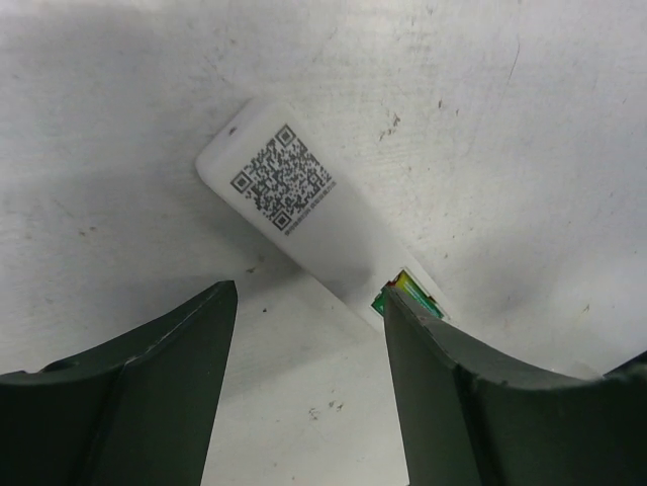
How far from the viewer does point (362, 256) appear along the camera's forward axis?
0.526ft

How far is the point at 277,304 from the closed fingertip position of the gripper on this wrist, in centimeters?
2.9

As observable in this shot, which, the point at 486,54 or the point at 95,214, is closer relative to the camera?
the point at 95,214

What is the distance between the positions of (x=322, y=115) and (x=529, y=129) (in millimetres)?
121

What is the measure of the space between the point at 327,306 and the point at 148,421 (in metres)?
0.12

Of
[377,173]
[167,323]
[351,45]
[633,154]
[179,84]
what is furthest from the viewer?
[633,154]

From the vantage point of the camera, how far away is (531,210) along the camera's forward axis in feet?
0.76

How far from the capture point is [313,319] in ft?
0.61

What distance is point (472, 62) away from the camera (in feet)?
0.56

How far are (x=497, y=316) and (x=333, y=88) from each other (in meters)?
0.19

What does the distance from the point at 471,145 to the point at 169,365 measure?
0.16 meters

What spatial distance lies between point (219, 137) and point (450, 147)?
109 mm

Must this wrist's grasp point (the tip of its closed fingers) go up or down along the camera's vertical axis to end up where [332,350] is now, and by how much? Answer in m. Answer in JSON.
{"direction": "down", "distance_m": 0.035}

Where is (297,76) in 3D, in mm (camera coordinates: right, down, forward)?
(-8, -60, 138)

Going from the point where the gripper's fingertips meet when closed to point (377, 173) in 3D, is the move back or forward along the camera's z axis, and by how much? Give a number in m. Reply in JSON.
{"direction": "forward", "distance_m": 0.021}

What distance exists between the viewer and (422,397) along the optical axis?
9.3cm

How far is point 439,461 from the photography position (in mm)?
79

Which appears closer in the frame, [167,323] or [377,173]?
[167,323]

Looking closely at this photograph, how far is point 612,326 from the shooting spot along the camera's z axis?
360 mm

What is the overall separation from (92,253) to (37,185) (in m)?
0.03

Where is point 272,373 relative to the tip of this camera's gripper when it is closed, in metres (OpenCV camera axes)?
(-0.018, 0.042, 0.039)

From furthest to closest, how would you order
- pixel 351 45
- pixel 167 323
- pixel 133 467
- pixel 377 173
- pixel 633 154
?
pixel 633 154, pixel 377 173, pixel 351 45, pixel 167 323, pixel 133 467

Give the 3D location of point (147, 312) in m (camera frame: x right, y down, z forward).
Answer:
(-0.065, 0.024, 0.147)

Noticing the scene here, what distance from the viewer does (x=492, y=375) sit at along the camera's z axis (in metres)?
0.07

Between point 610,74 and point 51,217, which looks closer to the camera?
point 51,217

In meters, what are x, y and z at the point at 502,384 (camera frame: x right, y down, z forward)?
(0.028, 0.021, 0.061)

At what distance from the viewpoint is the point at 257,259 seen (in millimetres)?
160
